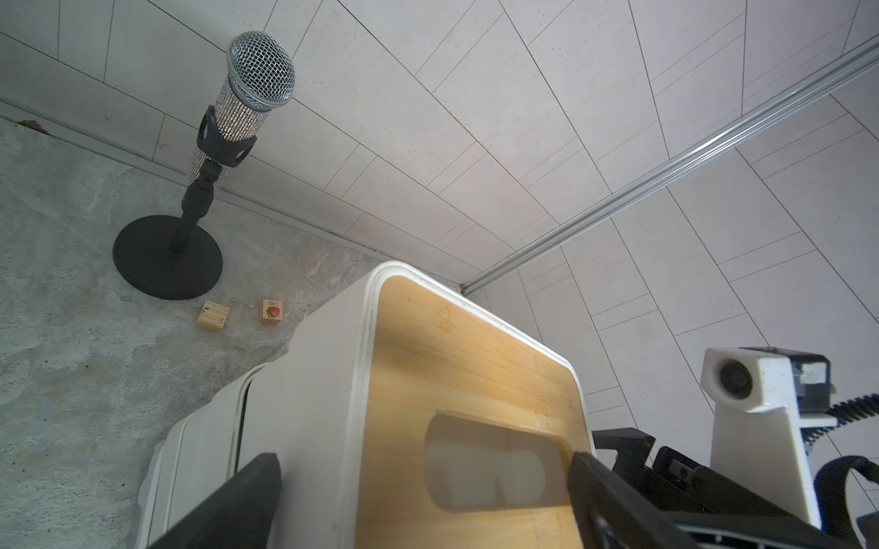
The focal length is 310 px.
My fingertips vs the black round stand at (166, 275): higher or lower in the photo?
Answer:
Lower.
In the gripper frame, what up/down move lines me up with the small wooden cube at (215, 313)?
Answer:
12.4 centimetres down.
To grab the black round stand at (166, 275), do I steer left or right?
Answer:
Left.
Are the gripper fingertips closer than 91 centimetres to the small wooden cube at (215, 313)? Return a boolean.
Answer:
True
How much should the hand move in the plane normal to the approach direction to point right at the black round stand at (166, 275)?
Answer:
32.6 centimetres left, then 7.2 centimetres down.
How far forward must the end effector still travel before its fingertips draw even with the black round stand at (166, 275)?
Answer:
28.8 centimetres.
